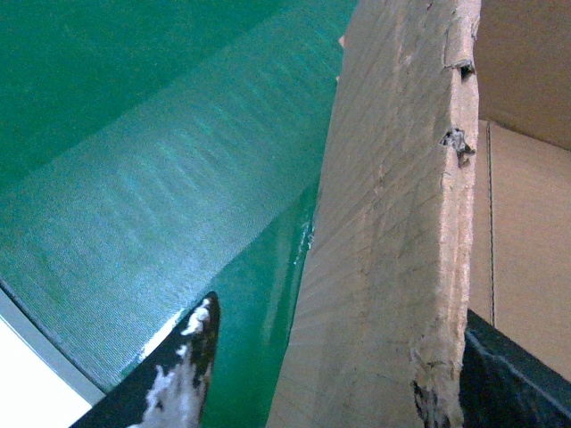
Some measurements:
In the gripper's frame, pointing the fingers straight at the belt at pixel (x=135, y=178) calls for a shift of 5.1 inches to the left and 1.6 inches down.
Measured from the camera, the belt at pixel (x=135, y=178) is 10.9 inches away.
